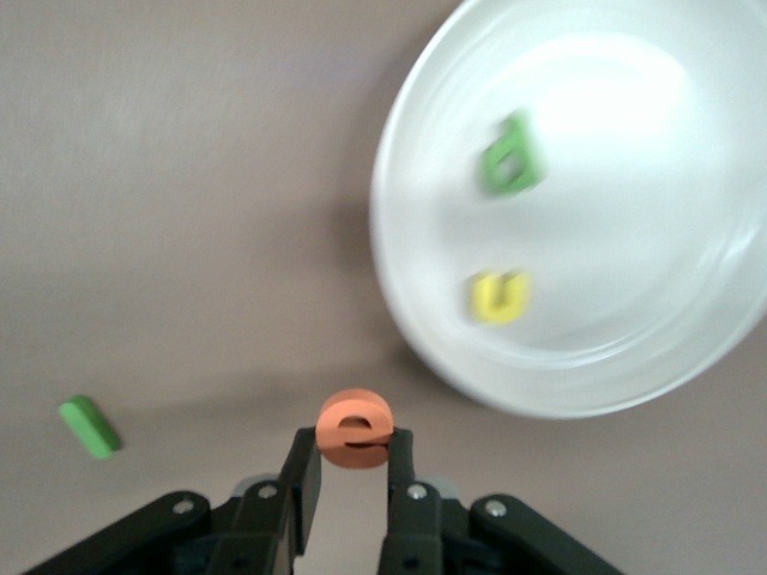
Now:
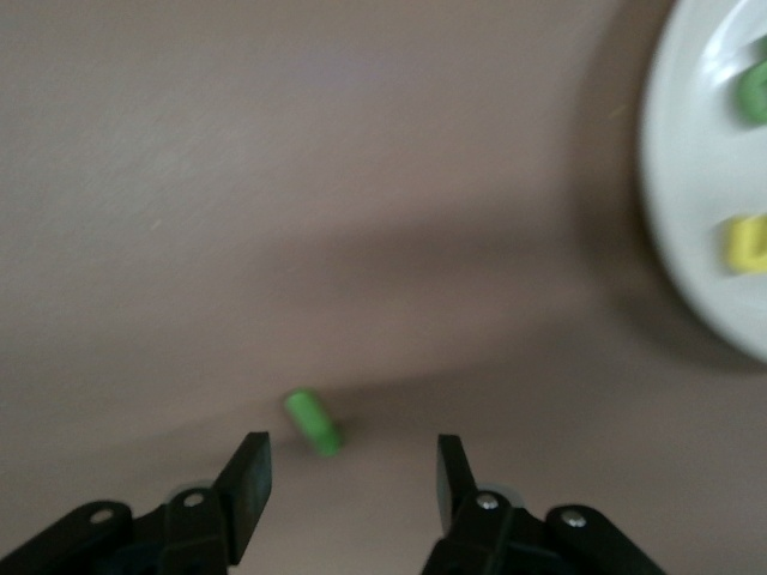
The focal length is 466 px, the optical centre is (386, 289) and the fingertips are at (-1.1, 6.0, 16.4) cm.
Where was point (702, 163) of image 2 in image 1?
[452, 224]
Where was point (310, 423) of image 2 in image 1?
[85, 428]
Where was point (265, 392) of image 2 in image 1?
[41, 397]
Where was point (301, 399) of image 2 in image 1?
[71, 407]
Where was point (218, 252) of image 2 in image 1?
out of view
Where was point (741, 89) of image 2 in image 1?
[486, 161]
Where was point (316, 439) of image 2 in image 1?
[90, 442]
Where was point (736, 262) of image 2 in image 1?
[479, 313]
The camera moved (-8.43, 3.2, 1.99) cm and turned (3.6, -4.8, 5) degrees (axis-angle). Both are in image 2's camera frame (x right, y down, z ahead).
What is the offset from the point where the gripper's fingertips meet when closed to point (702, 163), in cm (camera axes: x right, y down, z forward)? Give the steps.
Match in image 1: (452, 224)
Lens distortion: small
Without the rotation = (452, 224) rotated by (-3.6, 4.8, -5) degrees = (487, 246)
Disparity in x = 487 - 702 = -215 px
Pixels from centre = 487 - 386 = 101 px
Depth = (focal length * move right - pixels from centre * move ahead) / disparity = (466 * (-8.43) - 101 * 1.99) / (-215) = (-3928.38 - 200.99) / (-215) = -4129.37 / (-215) = 19.2 cm
Right of the camera: about 13.2 cm
Down from the camera: about -5.3 cm
From the fingertips = (right, down, depth) - fingertips = (13.2, -5.3, 19.2) - (-1.1, 6.0, 16.4) = (14.3, -11.3, 2.8) cm
Between the fingers? no
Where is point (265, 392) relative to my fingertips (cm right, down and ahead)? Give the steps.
Match in image 1: (41, 397)
Lens distortion: small
Without the rotation = (41, 397) rotated by (-3.6, 4.8, -5) degrees = (104, 449)
Disparity in x = 104 - 265 = -161 px
Pixels from centre = 104 - 386 = -282 px
Depth = (focal length * move right - pixels from centre * move ahead) / disparity = (466 * (-8.43) - (-282) * 1.99) / (-161) = (-3928.38 - (-561.18)) / (-161) = -3367.2 / (-161) = 20.9 cm
Right of the camera = (x - centre x) * depth / focal length = (265 - 386) * 20.9 / 466 = -5.4 cm
Down from the camera = (y - centre y) * depth / focal length = (392 - 289) * 20.9 / 466 = 4.6 cm
From the fingertips = (right, down, depth) - fingertips = (-5.4, 4.6, 20.9) - (-1.1, 6.0, 16.4) = (-4.3, -1.4, 4.5) cm
Between the fingers? no
